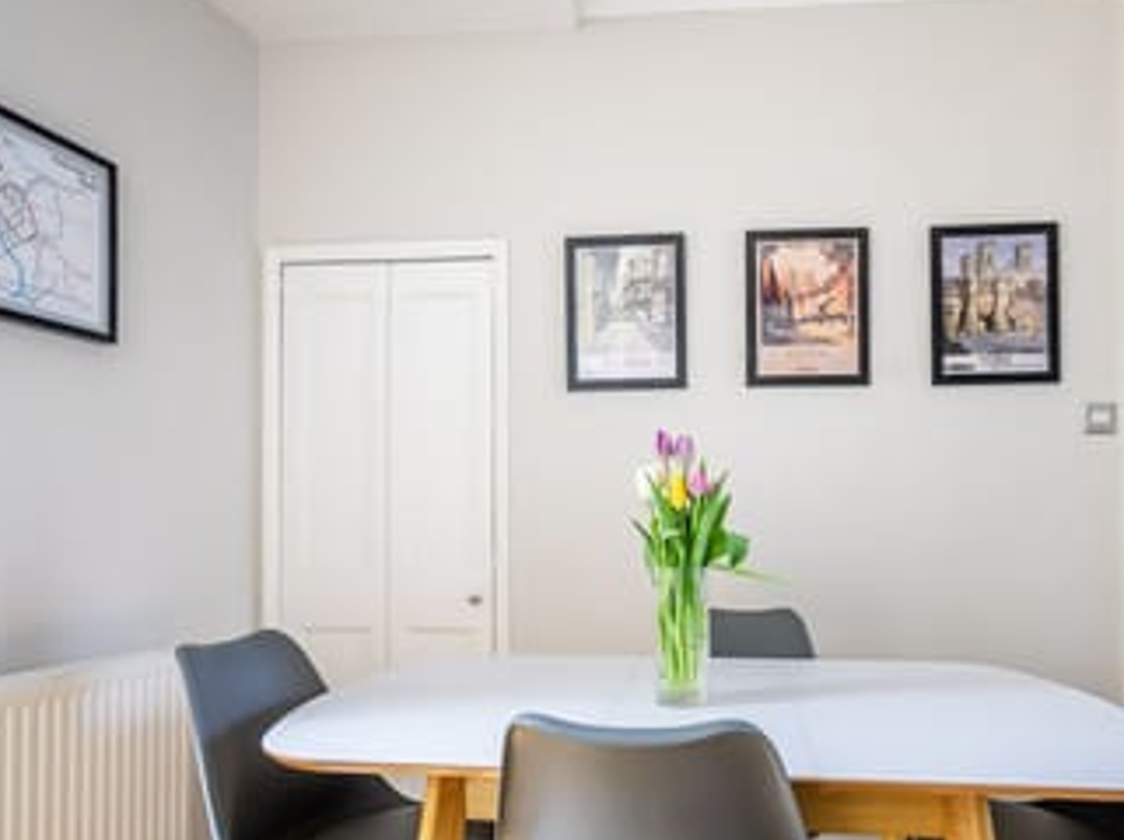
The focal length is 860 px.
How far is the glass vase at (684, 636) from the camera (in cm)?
165.9
